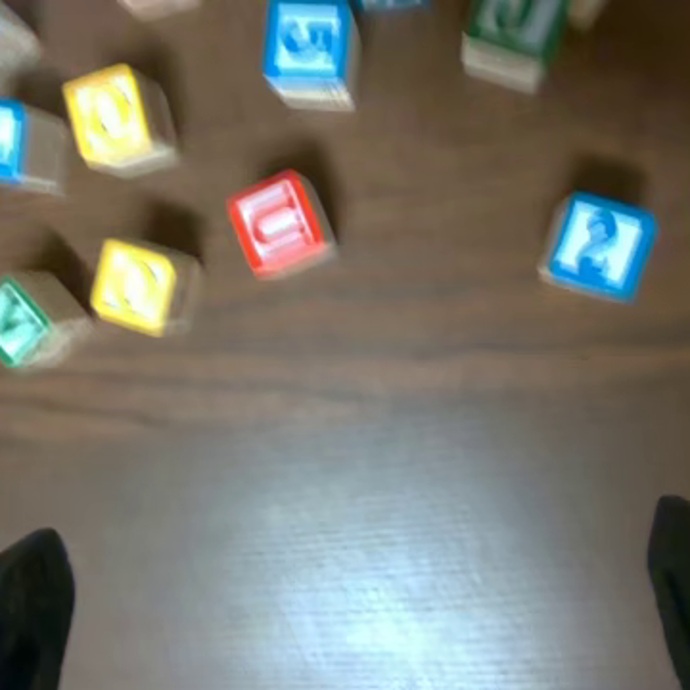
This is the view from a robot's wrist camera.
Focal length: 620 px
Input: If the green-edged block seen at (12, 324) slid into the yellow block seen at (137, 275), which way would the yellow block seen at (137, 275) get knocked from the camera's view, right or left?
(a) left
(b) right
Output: b
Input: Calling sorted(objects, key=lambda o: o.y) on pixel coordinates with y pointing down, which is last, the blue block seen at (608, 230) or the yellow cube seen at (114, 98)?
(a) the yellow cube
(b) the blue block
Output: b
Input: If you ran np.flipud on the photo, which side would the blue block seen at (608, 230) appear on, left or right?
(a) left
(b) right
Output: b
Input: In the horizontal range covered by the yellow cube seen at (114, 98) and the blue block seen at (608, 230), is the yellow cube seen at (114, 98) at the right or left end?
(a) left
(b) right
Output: a
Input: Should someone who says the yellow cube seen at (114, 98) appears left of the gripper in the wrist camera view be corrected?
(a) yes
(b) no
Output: b
